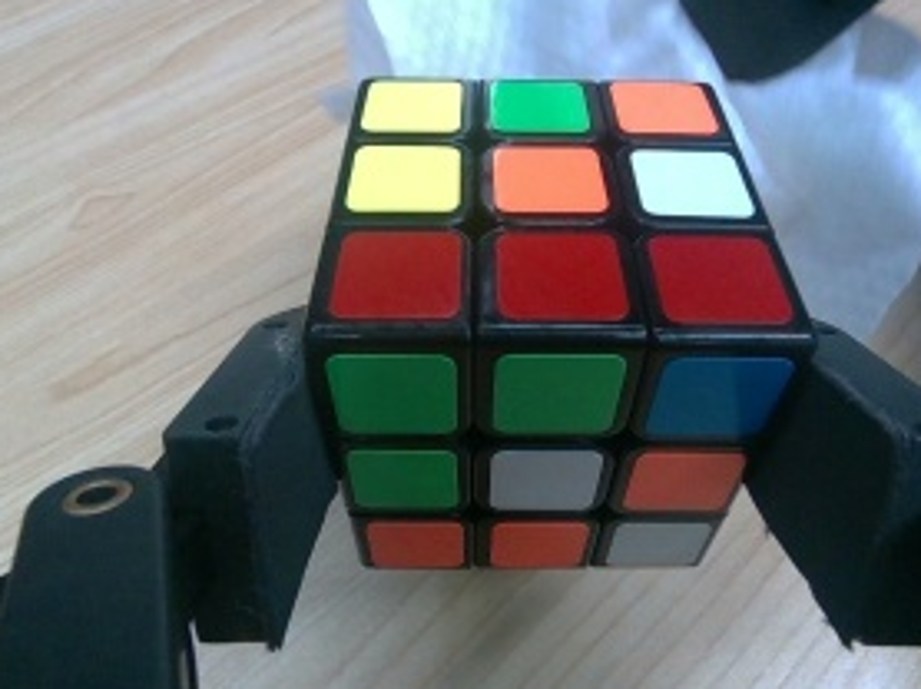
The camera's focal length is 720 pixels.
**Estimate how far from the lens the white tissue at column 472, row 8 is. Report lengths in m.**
approximately 0.128 m

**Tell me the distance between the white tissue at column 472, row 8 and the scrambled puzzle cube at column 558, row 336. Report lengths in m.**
approximately 0.081 m

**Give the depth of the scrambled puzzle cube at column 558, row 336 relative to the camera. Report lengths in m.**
approximately 0.073 m

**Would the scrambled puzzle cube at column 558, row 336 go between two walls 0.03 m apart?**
no

